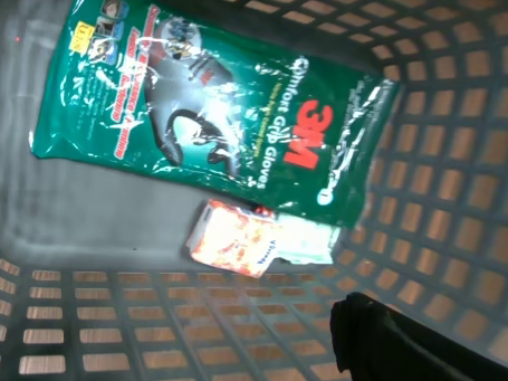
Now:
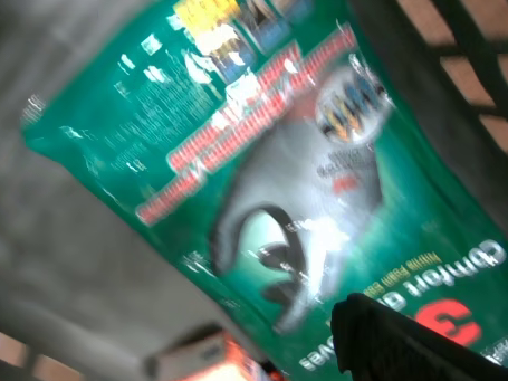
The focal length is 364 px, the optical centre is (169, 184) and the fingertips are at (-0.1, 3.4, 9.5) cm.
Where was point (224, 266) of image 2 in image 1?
[178, 158]
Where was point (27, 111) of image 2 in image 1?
[30, 138]
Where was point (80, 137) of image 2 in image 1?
[62, 133]
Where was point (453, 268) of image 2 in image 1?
[292, 84]
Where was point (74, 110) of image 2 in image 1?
[50, 122]
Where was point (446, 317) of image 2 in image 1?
[311, 112]
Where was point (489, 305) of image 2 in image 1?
[324, 90]
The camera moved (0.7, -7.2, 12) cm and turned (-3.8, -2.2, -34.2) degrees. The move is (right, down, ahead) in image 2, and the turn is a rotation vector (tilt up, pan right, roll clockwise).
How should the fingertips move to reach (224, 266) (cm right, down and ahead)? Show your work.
Match in image 1: (178, 158)
Lens distortion: small
Corrected for the turn = (178, 158) rotated by (3.8, 2.2, 34.2) degrees = (212, 149)
Shift in y = 149 - 266 = -117 px
Pixels from centre = 149 - 184 = -35 px
Depth = (focal length * move down - pixels from centre * move ahead) / shift = (364 * (-7.2) - (-35) * 12) / (-117) = (-2620.8 - (-420)) / (-117) = -2200.8 / (-117) = 18.8 cm
Right of the camera = (x - centre x) * depth / focal length = (224 - 169) * 18.8 / 364 = 2.8 cm
Down from the camera = (y - centre y) * depth / focal length = (266 - 184) * 18.8 / 364 = 4.2 cm
Offset = (right, down, depth) - fingertips = (2.8, 4.2, 18.8) - (-0.1, 3.4, 9.5) = (2.9, 0.8, 9.3) cm
Is that point where the fingertips would close? no
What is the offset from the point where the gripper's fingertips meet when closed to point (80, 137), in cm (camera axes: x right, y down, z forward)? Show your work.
Match in image 1: (62, 133)
Lens distortion: small
Corrected for the turn = (62, 133) rotated by (3.8, 2.2, 34.2) degrees = (129, 62)
Shift in y = 62 - 137 = -75 px
Pixels from centre = 62 - 184 = -122 px
Depth = (focal length * move down - pixels from centre * move ahead) / shift = (364 * (-7.2) - (-122) * 12) / (-75) = (-2620.8 - (-1464)) / (-75) = -1156.8 / (-75) = 15.4 cm
Right of the camera = (x - centre x) * depth / focal length = (80 - 169) * 15.4 / 364 = -3.8 cm
Down from the camera = (y - centre y) * depth / focal length = (137 - 184) * 15.4 / 364 = -2.0 cm
Offset = (right, down, depth) - fingertips = (-3.8, -2.0, 15.4) - (-0.1, 3.4, 9.5) = (-3.7, -5.4, 5.9) cm
Is that point where the fingertips would close? no
